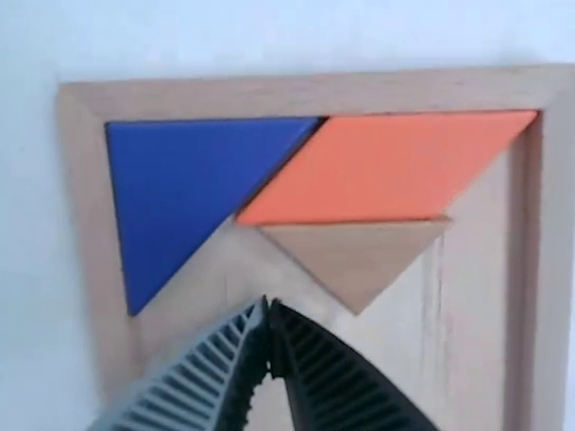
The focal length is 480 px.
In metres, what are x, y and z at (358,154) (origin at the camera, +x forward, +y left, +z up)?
(0.116, -0.017, 0.015)

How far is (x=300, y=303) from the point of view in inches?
5.10

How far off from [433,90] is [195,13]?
58mm

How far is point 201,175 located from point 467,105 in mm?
65

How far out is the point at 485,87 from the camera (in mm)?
112

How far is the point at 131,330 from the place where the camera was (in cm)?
12.9

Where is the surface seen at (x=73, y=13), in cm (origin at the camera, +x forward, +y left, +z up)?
(10.9, 4.8, 4.6)

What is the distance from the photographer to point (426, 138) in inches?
4.52

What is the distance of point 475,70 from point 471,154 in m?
0.019

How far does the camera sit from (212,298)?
0.422 feet

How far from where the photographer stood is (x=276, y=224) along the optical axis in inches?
4.74

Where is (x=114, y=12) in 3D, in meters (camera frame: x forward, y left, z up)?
(0.110, 0.039, 0.046)

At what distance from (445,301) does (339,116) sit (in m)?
0.058

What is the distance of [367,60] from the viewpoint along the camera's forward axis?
11.4 cm

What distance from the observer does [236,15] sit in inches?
4.40

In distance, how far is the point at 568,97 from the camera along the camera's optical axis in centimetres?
11.4

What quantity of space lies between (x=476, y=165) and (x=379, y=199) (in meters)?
0.024

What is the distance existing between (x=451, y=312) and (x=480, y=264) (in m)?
0.015
